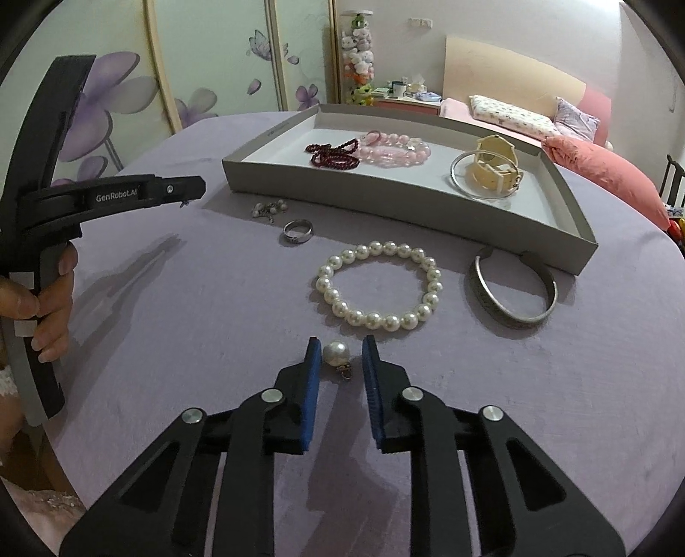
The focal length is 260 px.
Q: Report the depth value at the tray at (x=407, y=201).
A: about 17.5 centimetres
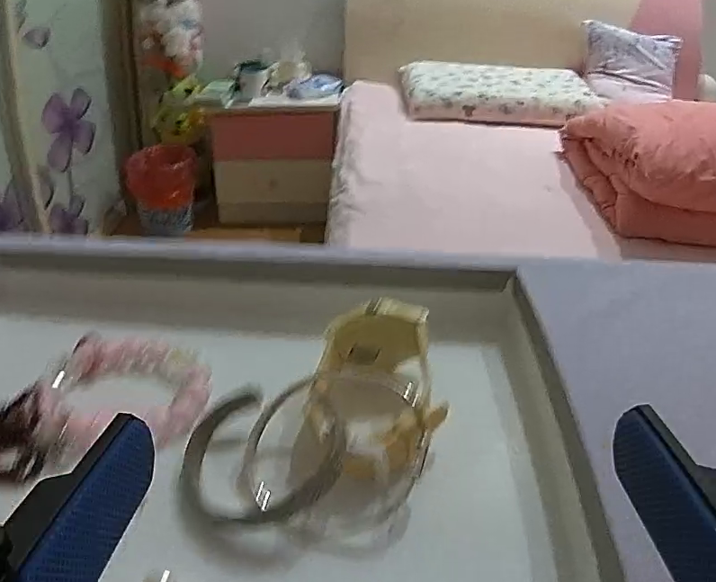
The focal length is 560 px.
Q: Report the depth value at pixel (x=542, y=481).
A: about 21.1 centimetres
